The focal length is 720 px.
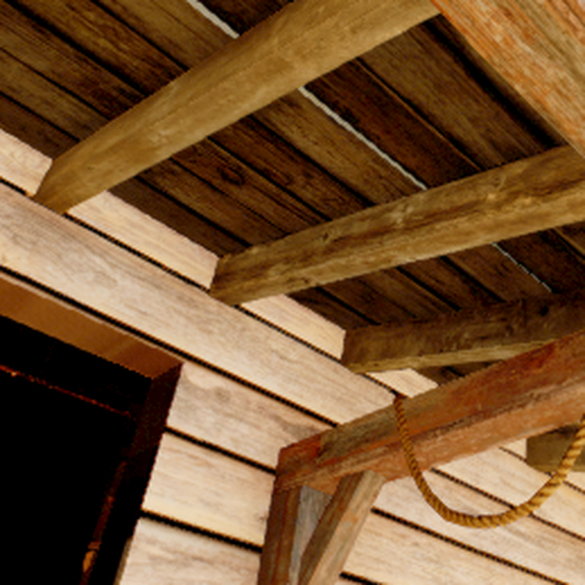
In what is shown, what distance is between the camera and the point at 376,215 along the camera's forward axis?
2.27 metres

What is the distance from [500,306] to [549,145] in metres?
1.01

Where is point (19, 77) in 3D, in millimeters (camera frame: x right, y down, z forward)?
(-783, -652, 2326)

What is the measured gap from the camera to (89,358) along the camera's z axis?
9.30 m

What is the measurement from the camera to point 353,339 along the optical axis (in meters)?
3.31

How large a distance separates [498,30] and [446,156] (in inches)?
35.7

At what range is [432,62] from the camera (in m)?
1.63

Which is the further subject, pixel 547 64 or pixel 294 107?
pixel 294 107

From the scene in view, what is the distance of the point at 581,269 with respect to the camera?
225 centimetres

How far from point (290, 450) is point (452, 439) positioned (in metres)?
0.78

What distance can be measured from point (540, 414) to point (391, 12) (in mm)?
1289

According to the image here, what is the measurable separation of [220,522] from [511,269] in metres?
1.29

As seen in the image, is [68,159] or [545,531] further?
[545,531]

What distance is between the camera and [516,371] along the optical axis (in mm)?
2124

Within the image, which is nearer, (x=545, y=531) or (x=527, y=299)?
(x=527, y=299)

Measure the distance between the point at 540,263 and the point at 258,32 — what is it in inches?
47.2

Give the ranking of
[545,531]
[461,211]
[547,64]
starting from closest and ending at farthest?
[547,64] → [461,211] → [545,531]

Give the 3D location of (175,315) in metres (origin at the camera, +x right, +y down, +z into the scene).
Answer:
(-0.39, 0.07, 2.84)

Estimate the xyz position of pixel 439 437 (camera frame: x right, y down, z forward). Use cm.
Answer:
(47, 44, 227)

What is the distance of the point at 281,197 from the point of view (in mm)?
2466

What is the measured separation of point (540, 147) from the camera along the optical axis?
1.77 metres

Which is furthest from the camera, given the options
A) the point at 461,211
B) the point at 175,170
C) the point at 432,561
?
the point at 432,561

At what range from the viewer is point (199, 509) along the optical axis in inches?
104
